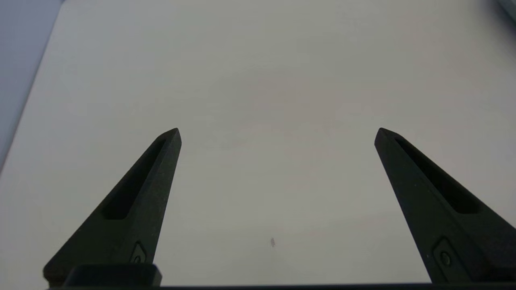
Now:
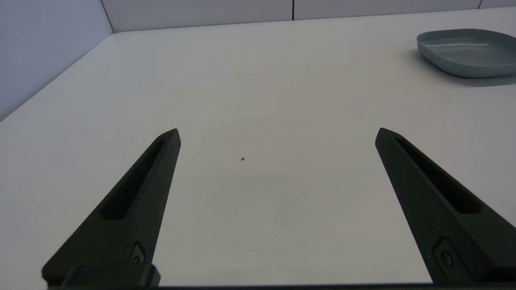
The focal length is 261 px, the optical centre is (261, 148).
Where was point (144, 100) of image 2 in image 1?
[139, 136]
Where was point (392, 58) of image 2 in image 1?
[456, 13]
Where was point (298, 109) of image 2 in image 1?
[331, 143]
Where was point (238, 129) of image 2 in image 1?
[261, 188]
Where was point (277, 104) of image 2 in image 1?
[303, 133]
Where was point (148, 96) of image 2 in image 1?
[142, 127]
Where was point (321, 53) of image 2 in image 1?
[351, 13]
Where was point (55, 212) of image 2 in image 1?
out of view
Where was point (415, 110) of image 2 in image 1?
[488, 134]
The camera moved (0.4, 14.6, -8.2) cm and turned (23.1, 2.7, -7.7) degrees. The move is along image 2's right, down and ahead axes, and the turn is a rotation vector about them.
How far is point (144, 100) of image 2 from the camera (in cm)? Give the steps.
In image 1: (139, 136)
Lens distortion: small
Corrected for the turn = (139, 136) rotated by (-23.1, -2.7, 7.7) degrees = (112, 227)
Disparity in y = 227 − 100 = 127 px
Pixels from centre = 227 − 148 = 79 px
Depth = (focal length × move down − pixels from centre × move ahead) / disparity = (261 × 14.6 − 79 × (-8.2)) / 127 = (3810.6 − (-647.8)) / 127 = 4458.4 / 127 = 35.1 cm
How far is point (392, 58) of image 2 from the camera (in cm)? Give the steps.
In image 1: (456, 13)
Lens distortion: small
Corrected for the turn = (456, 13) rotated by (-23.1, -2.7, 7.7) degrees = (429, 153)
Disparity in y = 153 − 58 = 95 px
Pixels from centre = 153 − 148 = 5 px
Depth = (focal length × move down − pixels from centre × move ahead) / disparity = (261 × 14.6 − 5 × (-8.2)) / 95 = (3810.6 − (-41)) / 95 = 3851.6 / 95 = 40.5 cm
